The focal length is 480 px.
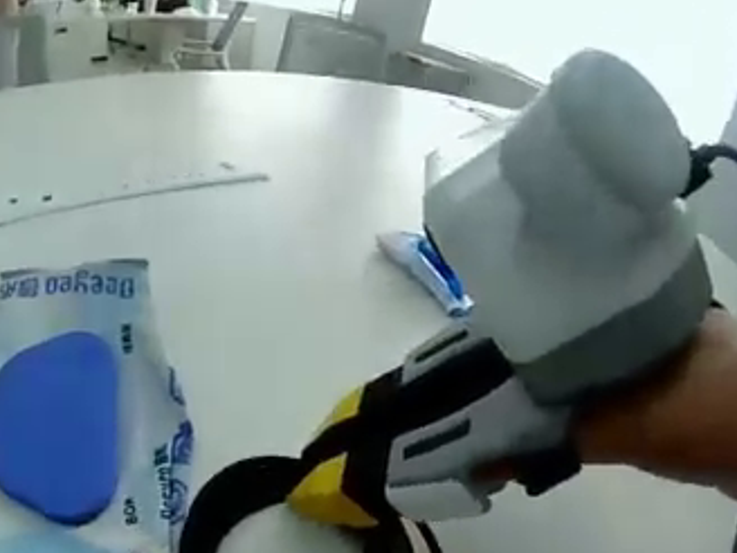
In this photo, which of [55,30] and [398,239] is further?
[55,30]

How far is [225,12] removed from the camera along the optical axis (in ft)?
11.911

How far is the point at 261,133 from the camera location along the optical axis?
24.72 inches

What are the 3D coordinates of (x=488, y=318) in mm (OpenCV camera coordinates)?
(31, 10, 119)

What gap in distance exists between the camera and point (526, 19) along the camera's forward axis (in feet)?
7.221

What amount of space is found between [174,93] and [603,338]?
0.826m

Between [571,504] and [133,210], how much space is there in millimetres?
404

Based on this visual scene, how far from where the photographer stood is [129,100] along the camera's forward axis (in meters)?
0.670

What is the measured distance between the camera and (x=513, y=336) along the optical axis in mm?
116

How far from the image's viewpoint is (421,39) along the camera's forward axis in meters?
2.631

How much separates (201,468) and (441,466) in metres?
0.121

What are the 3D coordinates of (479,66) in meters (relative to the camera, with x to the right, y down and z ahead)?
(0.656, -1.181, 2.419)

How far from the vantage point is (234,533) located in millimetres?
175

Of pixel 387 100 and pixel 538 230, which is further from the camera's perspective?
pixel 387 100

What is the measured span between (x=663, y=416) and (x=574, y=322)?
0.037m

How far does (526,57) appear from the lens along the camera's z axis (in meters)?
2.282

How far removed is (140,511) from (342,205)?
374mm

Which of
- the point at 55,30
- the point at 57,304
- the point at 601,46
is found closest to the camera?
the point at 57,304

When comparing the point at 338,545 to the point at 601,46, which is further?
the point at 601,46

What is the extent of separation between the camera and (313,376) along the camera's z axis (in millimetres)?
271

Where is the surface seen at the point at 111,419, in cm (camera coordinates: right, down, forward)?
(-12.0, 6.5, 19.1)

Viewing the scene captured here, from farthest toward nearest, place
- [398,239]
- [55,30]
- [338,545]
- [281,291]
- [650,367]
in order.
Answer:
[55,30] > [398,239] > [281,291] > [338,545] > [650,367]

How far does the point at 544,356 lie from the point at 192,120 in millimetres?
637
